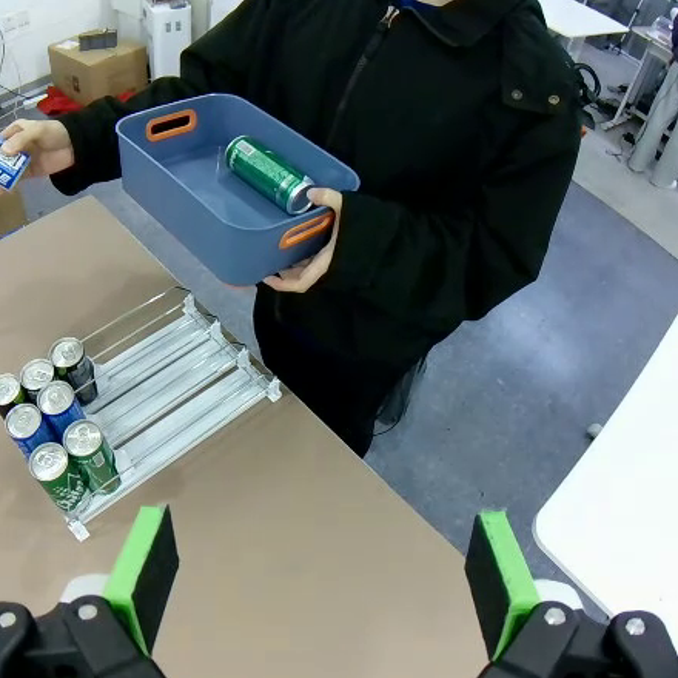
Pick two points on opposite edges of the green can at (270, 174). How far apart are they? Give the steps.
True span ≈ 5.1 cm
Endpoints: (259, 190), (282, 159)
Apparent span = sqrt((282 - 259)^2 + (190 - 159)^2) = 39 px
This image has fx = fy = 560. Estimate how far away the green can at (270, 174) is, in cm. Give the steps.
Distance = focal length * true span / apparent span = 560 * 5.1 / 39 = 73.2 cm
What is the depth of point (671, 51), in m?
2.625
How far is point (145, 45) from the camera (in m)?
2.723
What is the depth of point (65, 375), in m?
0.737
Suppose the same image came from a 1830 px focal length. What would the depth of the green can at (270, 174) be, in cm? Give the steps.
Distance = focal length * true span / apparent span = 1830 * 5.1 / 39 = 239.3 cm
